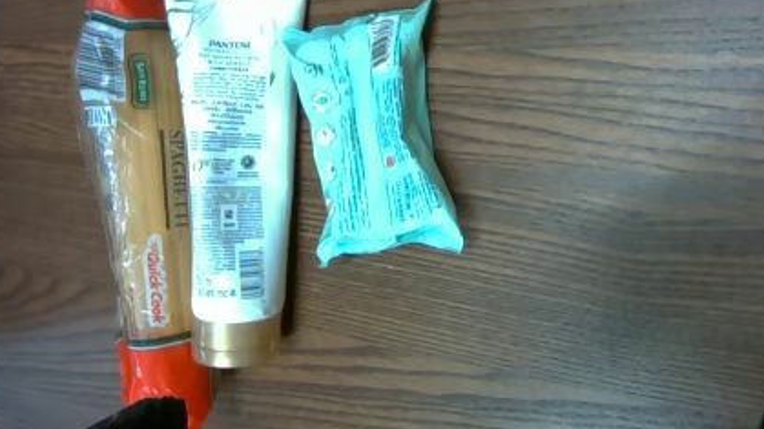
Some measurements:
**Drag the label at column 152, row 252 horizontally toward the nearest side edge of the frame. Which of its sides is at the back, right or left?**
right

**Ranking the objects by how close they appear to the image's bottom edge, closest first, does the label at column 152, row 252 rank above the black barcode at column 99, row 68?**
yes

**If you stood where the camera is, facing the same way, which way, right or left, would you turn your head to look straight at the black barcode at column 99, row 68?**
left

